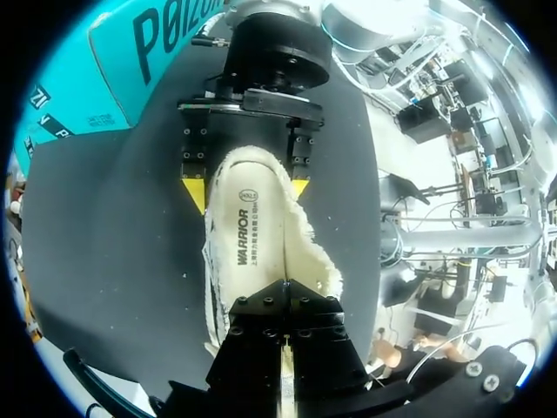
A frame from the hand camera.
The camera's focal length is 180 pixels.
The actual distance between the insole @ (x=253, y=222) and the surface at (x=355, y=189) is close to 17 centimetres.
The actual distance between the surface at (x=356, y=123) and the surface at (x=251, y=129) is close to 19 centimetres.
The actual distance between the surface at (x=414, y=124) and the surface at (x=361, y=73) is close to 74 centimetres.
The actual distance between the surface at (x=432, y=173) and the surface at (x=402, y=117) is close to 89 centimetres.
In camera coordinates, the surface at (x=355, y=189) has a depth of 26 centimetres.
